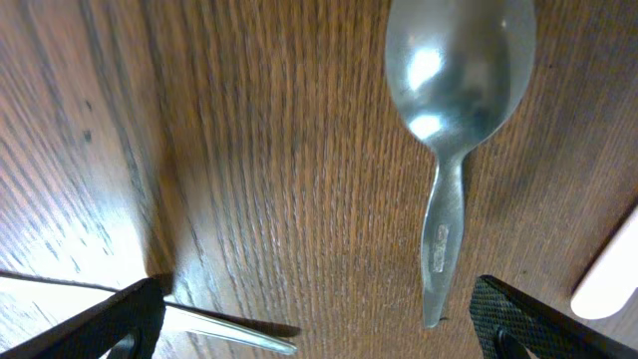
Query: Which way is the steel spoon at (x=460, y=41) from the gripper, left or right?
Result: right
